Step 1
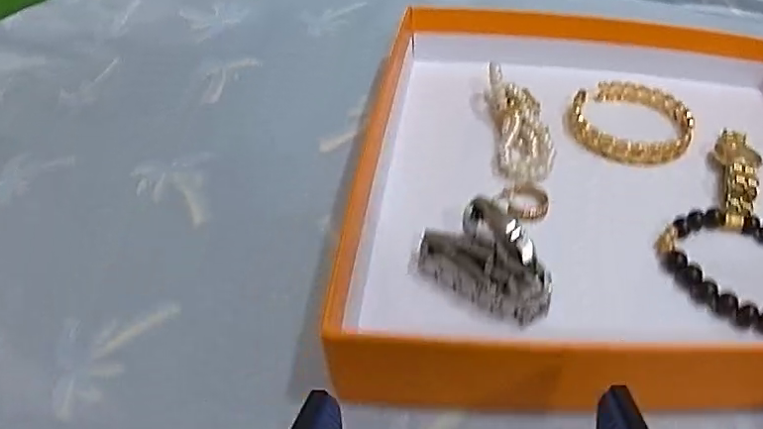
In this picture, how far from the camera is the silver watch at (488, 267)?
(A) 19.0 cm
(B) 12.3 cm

A

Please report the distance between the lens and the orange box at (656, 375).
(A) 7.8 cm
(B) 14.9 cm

B

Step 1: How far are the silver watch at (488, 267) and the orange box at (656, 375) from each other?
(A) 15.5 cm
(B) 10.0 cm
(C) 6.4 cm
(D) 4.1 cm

C

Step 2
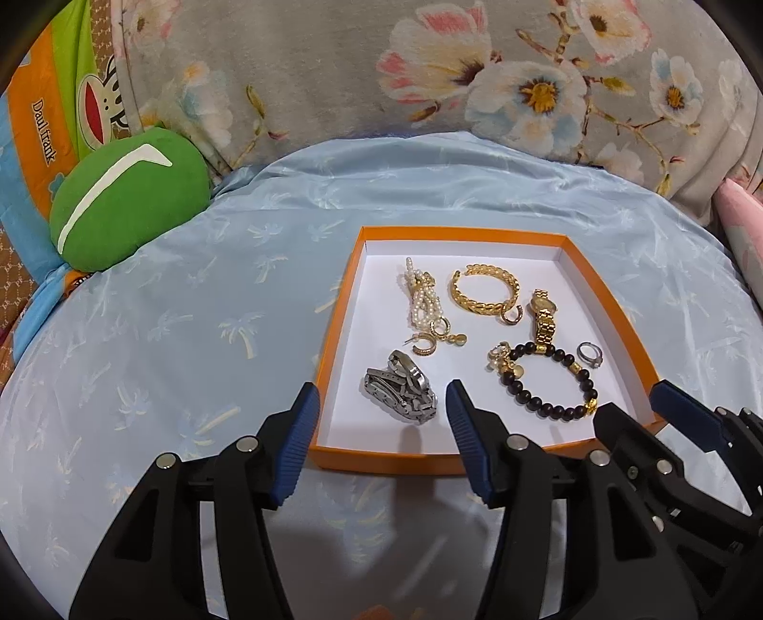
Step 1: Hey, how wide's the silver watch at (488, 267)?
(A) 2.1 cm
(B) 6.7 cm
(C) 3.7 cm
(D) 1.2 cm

C

